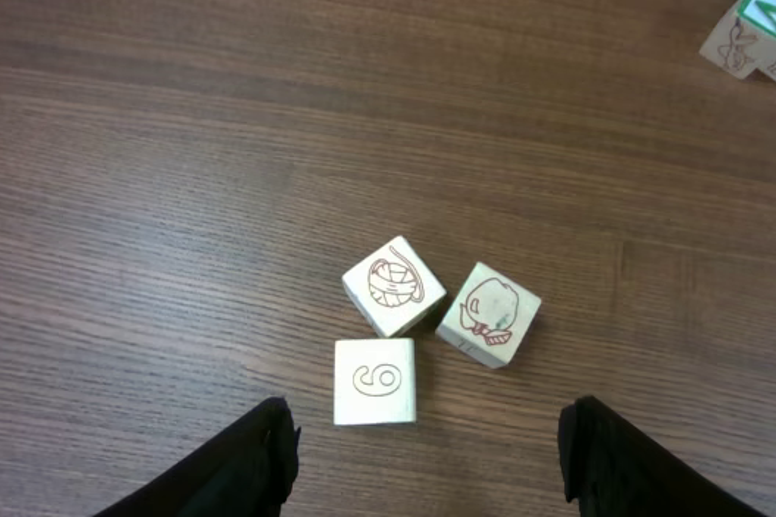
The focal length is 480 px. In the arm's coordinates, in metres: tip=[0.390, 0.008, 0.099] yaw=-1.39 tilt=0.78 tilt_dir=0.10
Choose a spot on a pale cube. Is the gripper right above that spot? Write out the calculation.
Pale cube: pixel (374, 362)
Going straight down, the gripper lands at: (414, 417)
Gap right in the picture ≈ -0.015 m
Gap up in the picture ≈ 0.019 m
Picture right, in the arm's axes = (cos(yaw), sin(yaw)) = (cos(-1.39), sin(-1.39)) = (0.180, -0.984)
Picture up, in the arm's axes = (-sin(yaw), cos(yaw)) = (0.984, 0.180)
Move = gap right × picture right + gap up × picture up = -0.015 × (0.180, -0.984) + 0.019 × (0.984, 0.180) = (0.016, 0.018) m
Target = tip + move = (0.390, 0.008) + (0.016, 0.018) = (0.406, 0.026) m
Length of the move = √(0.016² + 0.018²) = 0.024 m
Lined up (within 0.02 m)? 0.024 ≥ 0.02, so no
